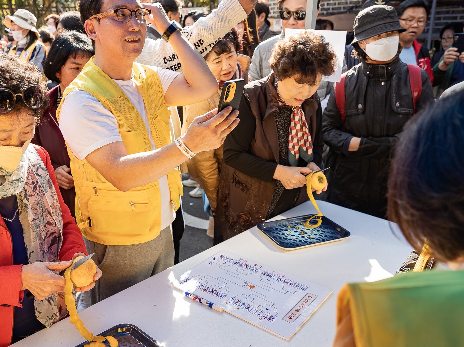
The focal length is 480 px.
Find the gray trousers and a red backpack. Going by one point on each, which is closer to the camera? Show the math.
Gray trousers: at (129, 263), depth ≈ 161.0 cm
Red backpack: at (412, 82), depth ≈ 217.7 cm
Depths: 161.0 < 217.7
Closer to the camera: gray trousers
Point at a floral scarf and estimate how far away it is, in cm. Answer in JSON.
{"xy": [29, 207], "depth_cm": 140.6}
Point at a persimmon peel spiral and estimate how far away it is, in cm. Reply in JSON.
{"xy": [85, 333], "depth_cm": 125.7}
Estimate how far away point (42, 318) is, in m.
1.411
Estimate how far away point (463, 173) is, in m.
0.696
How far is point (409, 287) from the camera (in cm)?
68.0
